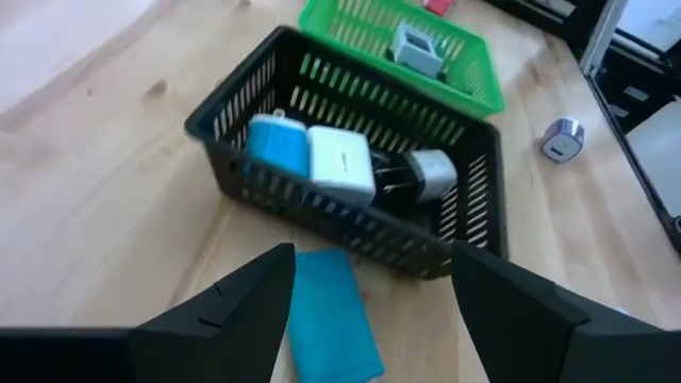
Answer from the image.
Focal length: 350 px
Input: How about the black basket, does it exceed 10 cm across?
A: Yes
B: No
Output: A
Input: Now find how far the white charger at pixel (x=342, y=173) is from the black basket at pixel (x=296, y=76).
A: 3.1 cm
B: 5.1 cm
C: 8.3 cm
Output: C
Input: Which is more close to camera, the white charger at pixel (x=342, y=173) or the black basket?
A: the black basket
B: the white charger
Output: B
